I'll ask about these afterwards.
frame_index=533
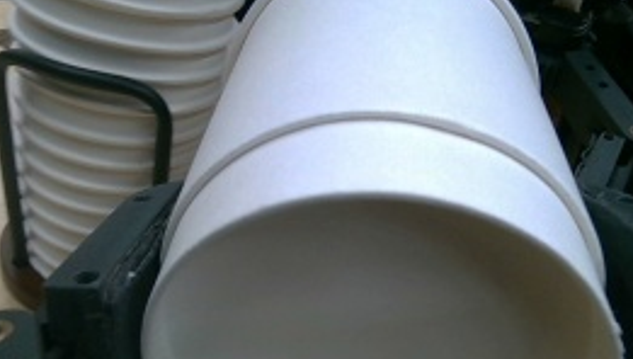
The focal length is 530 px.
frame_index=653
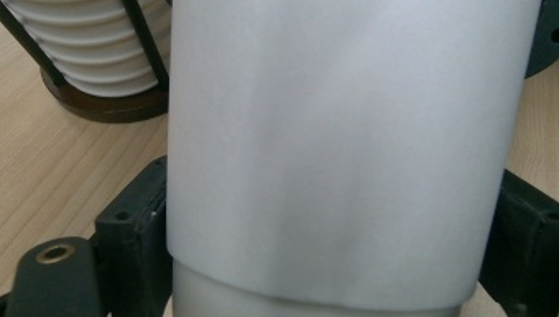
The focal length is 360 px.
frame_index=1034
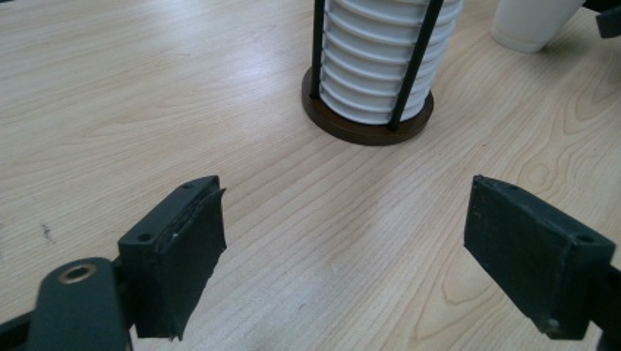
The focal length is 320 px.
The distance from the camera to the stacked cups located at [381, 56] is 7.5 inches.
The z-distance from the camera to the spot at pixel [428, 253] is 7.2 inches.
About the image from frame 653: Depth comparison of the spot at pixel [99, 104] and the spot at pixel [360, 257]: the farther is the spot at pixel [99, 104].
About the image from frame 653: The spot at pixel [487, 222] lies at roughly 2.6 inches from the camera.
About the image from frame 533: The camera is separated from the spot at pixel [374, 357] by 2.9 inches.
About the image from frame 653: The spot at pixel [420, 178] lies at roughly 2.2 inches from the camera.
